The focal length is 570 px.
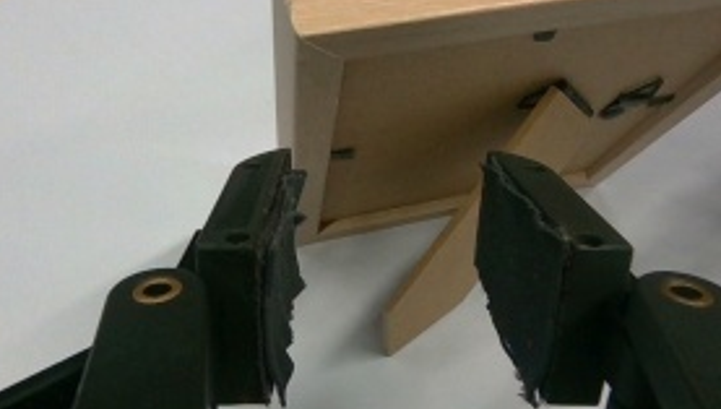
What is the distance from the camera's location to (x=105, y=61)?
0.275m

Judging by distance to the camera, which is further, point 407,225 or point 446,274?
point 407,225

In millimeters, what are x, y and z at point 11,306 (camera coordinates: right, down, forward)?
(-116, 34, 183)

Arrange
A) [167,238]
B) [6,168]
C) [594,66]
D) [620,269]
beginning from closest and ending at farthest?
1. [620,269]
2. [594,66]
3. [167,238]
4. [6,168]

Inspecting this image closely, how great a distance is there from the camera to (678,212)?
214 mm

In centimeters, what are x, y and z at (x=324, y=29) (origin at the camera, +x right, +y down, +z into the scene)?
(-0.6, -2.8, 9.0)

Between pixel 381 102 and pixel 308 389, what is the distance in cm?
8.8

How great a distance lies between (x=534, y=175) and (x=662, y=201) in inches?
6.28

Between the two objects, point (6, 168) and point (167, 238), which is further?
point (6, 168)

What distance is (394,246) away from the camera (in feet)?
0.661

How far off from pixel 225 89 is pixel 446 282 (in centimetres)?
15.0

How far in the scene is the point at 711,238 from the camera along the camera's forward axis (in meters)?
0.206

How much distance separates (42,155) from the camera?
23.0 centimetres

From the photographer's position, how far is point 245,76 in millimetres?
267

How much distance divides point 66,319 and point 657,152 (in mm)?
231

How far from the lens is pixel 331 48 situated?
94 mm

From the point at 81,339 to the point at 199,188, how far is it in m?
0.069

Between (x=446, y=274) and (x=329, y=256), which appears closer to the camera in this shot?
(x=446, y=274)

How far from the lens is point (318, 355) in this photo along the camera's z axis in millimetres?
174

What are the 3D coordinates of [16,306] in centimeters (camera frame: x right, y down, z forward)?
(-11.4, 3.4, 18.3)

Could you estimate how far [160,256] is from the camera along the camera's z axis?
19.7 cm

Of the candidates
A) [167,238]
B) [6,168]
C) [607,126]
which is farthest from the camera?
[6,168]
